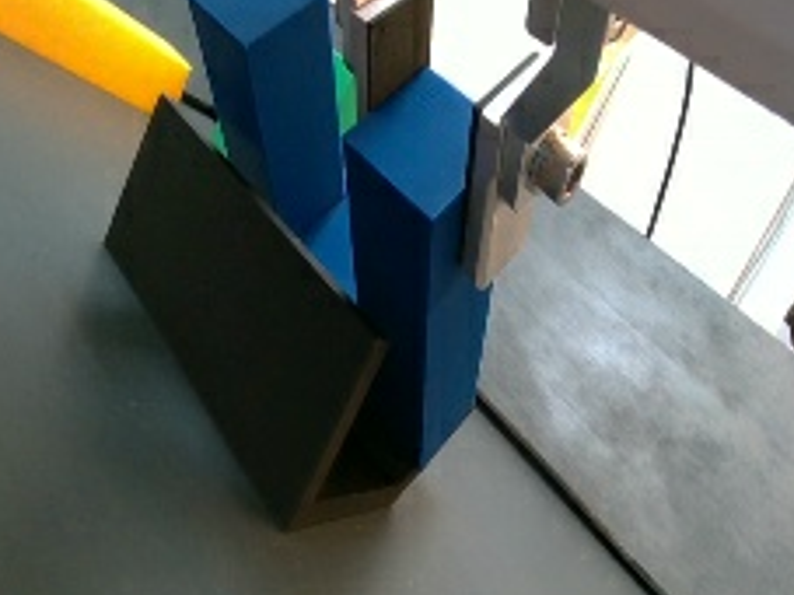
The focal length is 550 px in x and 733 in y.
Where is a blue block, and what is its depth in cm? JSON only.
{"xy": [260, 22], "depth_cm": 15.4}
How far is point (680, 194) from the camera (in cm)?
51.4
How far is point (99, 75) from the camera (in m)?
0.357
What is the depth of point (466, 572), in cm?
19.8
